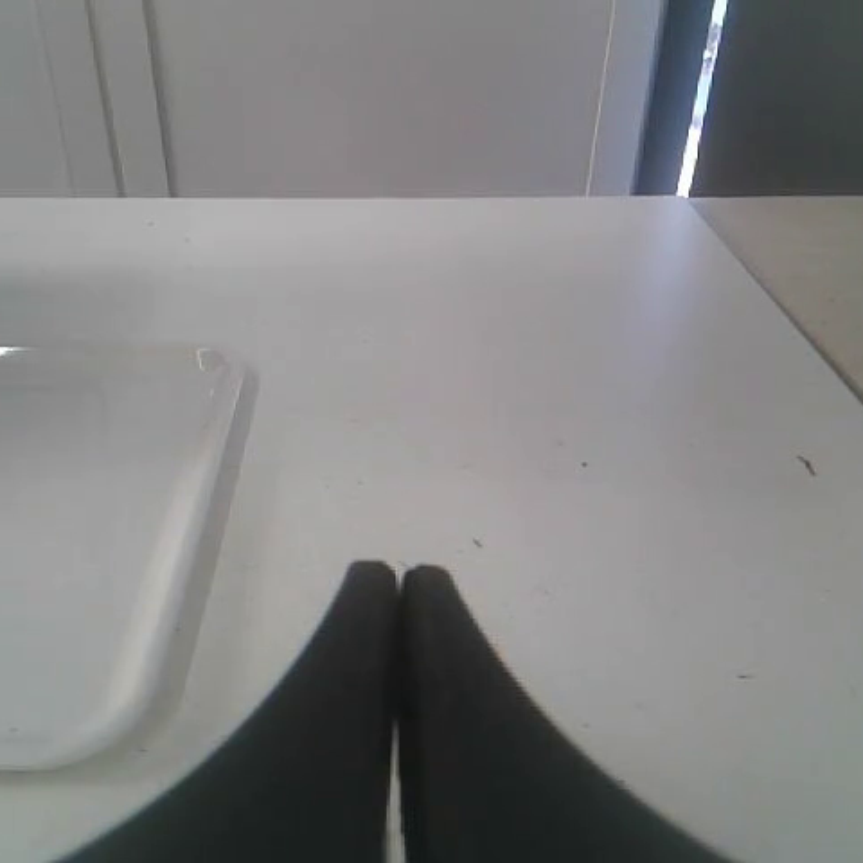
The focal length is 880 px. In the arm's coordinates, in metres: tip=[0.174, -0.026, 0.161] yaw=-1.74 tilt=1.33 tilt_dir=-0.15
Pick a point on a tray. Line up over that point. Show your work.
Tray: at (26, 542)
Where the gripper would land: below the picture
Offset right in the picture ≈ -0.161 m
Offset up in the picture ≈ 0.195 m
Picture right, in the arm's axes = (cos(yaw), sin(yaw)) = (cos(-1.74), sin(-1.74)) = (-0.168, -0.986)
Picture up, in the arm's axes = (-sin(yaw), cos(yaw)) = (0.986, -0.168)
Move = offset right * picture right + offset up * picture up = -0.161 * (-0.168, -0.986) + 0.195 * (0.986, -0.168) = (0.219, 0.126) m
New position = tip + move = (0.174, -0.026) + (0.219, 0.126) = (0.393, 0.100) m
Distance to move = sqrt(0.219^2 + 0.126^2) = 0.253 m
Lined up before moving (within 0.02 m)? 0.253 >= 0.02, so no
